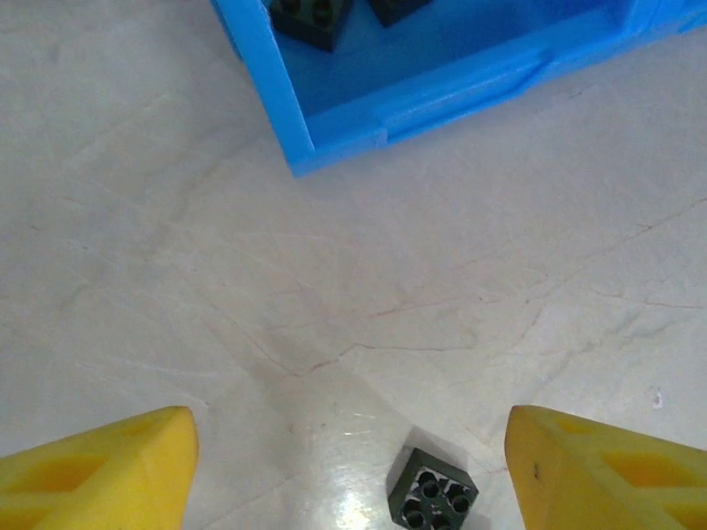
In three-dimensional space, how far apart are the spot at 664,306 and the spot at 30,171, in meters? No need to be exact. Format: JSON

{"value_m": 0.34}

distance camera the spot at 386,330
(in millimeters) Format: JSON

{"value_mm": 224}

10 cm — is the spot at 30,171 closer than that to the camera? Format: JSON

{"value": false}

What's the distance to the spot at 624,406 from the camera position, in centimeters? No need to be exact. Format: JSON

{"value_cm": 23}

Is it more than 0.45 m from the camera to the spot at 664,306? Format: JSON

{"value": false}

